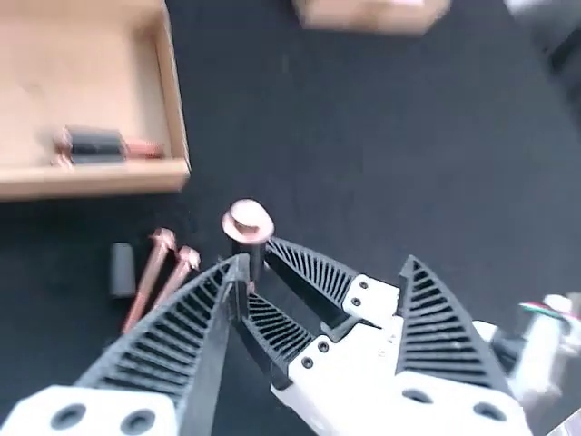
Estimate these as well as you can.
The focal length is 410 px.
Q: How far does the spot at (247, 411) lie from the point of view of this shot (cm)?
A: 29.1 cm
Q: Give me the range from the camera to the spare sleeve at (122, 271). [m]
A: 0.293 m
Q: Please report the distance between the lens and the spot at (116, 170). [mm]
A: 295 mm
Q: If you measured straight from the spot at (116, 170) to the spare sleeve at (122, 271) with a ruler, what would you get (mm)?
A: 72 mm
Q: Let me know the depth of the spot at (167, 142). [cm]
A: 35.0 cm
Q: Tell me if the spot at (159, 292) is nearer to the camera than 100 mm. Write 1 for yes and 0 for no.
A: 0
